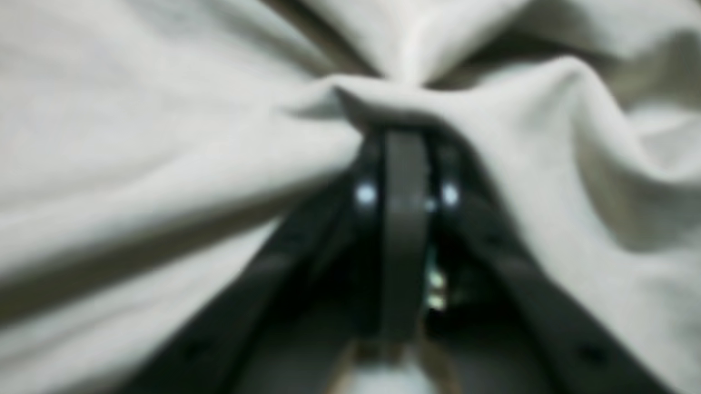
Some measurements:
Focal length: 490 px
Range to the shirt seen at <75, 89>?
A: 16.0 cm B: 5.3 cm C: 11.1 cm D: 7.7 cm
C
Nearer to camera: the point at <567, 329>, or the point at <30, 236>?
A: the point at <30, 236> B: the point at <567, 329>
B
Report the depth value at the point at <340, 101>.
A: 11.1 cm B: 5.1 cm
A
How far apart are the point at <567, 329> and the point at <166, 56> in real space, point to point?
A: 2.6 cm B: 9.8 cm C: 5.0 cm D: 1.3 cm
B
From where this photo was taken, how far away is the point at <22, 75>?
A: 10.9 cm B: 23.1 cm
A
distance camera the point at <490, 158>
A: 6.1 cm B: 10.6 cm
B
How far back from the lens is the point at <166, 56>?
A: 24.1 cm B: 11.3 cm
B
